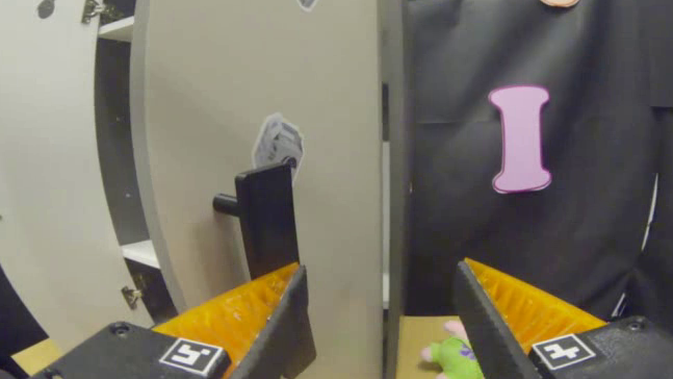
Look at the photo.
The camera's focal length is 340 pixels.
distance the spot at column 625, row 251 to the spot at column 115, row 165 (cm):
133
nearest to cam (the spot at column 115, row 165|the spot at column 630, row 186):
spot at column 115, row 165
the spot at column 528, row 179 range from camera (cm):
79
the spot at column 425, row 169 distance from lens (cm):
88
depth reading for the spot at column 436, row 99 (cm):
83
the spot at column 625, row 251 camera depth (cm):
72
